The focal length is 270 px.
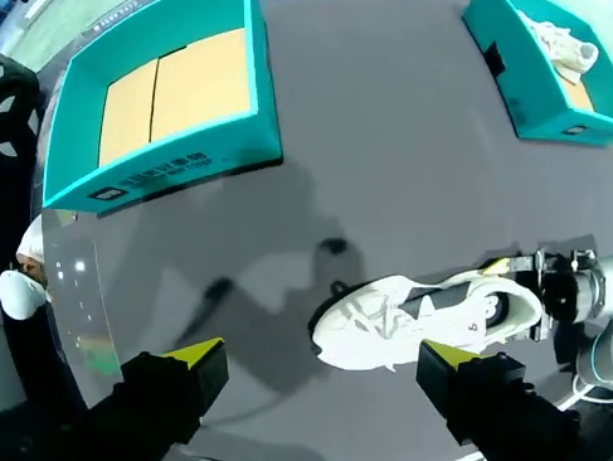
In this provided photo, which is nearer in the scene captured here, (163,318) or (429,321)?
(429,321)

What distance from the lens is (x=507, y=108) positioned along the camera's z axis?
33.4 cm

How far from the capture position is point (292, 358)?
0.353 meters

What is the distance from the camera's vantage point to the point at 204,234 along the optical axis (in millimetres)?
369

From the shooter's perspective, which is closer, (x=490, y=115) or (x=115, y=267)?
(x=490, y=115)

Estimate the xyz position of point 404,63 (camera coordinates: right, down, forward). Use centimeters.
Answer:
(15.0, -27.6, 35.1)

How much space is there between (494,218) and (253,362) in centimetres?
42.6

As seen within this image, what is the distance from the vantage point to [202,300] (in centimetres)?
36.7

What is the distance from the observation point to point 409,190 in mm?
346

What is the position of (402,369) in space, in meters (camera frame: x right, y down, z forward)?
(0.139, 0.206, 0.338)

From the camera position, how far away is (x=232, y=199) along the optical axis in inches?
14.45

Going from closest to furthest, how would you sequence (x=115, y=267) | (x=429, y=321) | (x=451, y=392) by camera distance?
(x=451, y=392) < (x=429, y=321) < (x=115, y=267)

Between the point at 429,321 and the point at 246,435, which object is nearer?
the point at 429,321

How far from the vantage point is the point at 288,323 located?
0.355 m

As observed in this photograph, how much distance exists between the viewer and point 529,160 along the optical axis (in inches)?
12.93

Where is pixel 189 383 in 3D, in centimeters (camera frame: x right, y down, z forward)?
(-3.9, 4.8, 7.0)

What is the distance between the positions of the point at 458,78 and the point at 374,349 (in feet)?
1.444

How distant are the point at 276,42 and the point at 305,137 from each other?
0.652 ft

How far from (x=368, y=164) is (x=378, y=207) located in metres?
0.061

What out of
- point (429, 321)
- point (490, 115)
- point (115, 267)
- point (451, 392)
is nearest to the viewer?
point (451, 392)

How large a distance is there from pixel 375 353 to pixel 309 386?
139 mm

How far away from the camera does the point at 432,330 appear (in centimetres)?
25.7

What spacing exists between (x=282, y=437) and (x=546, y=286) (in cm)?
47.9
